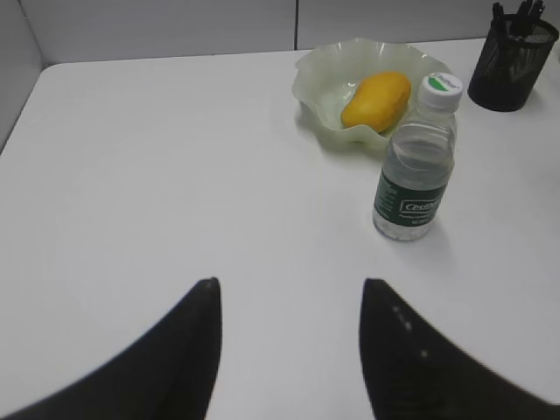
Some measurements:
Please determine how far apart pixel 521,283 and the grey side panel @ 14,80 are. I need it in centimeters. Answer: About 64.0 centimeters.
Please tell me the depth of the grey side panel @ 14,80 as seen from the camera. I need it in centimeters. Answer: About 57.0 centimeters.
In this picture, how far from the camera is pixel 412,282? I need it in centimeters. Answer: About 39.9 centimeters.
Give the depth of pixel 437,182 relative to the camera. I need it in centimeters. Answer: About 37.4 centimeters.
Find the depth of pixel 272,172. I need it in centimeters. Answer: About 50.1 centimeters.
the depth at pixel 114,363? I need it in centimeters. Answer: About 7.8 centimeters.
farther from camera: pixel 325,46 or pixel 521,283? Answer: Pixel 325,46.
